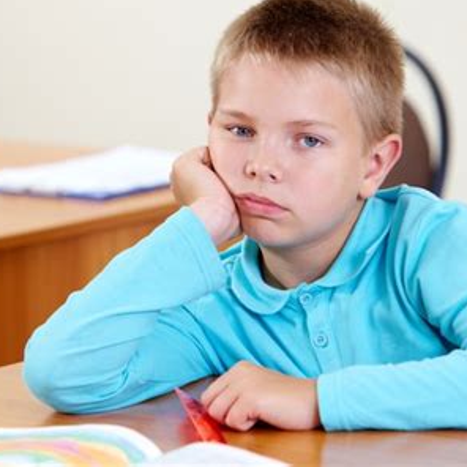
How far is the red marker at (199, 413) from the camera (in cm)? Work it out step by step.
Opposite edges: (175, 390), (225, 443)
Actual size across the line of sight ≈ 5.2 cm
Apparent size = √((225 - 175)² + (443 - 390)²) = 73 px
Focal length ≈ 2190 px
Depth = focal length · actual size / apparent size = 2190 · 5.2 / 73 = 156.0 cm
